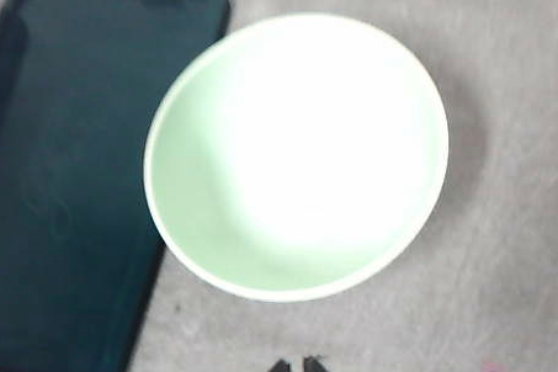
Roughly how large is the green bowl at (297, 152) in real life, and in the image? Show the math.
Actual span ≈ 13.6 cm
Edges: (154, 218), (438, 97)
Apparent span = √((438 - 154)² + (218 - 97)²) = 309 px
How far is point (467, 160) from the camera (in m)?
0.285
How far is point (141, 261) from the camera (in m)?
0.302
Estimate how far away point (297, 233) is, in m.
0.295
